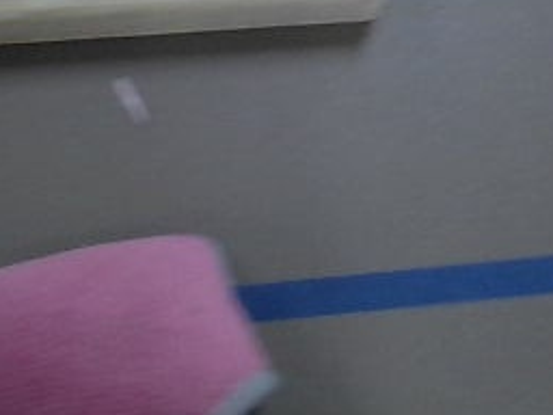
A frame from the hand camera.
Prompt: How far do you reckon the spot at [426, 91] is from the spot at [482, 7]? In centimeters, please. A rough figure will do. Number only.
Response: 3

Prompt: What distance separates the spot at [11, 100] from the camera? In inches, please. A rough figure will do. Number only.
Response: 11

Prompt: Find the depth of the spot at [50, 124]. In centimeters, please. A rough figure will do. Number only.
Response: 28

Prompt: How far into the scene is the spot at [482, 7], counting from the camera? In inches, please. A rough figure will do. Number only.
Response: 11

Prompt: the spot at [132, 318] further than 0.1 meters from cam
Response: yep

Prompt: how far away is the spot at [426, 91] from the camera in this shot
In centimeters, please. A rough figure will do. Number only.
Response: 28

